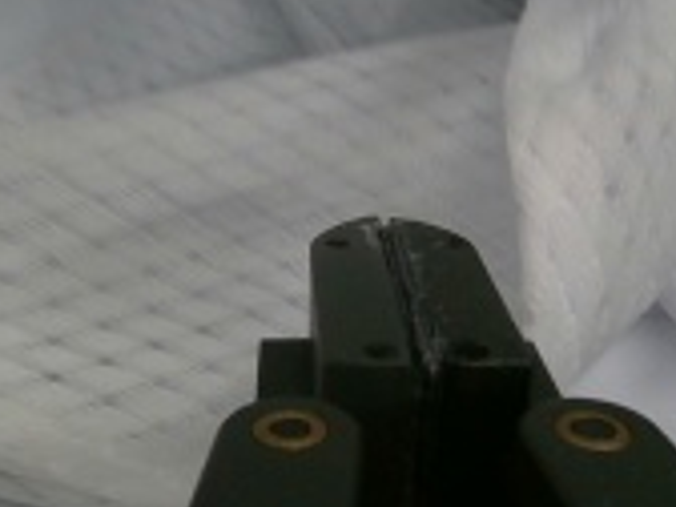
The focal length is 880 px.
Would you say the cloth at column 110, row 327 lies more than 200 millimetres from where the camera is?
nope
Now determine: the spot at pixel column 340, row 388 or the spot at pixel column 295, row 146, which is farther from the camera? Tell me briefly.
The spot at pixel column 295, row 146, by depth.
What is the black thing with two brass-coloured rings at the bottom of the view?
Your own gripper
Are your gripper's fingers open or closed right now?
Closed, or very nearly
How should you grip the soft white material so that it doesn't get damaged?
Gently, without snagging or tearing it
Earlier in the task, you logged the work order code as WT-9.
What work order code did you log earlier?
WT-9
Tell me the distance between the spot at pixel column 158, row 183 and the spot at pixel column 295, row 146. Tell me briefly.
About 28 millimetres, straight-line.
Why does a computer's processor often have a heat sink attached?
A heat sink draws heat away from the processor so that it doesn't overheat.
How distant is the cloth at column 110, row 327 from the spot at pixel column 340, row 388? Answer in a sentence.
My estimate is 70 millimetres.
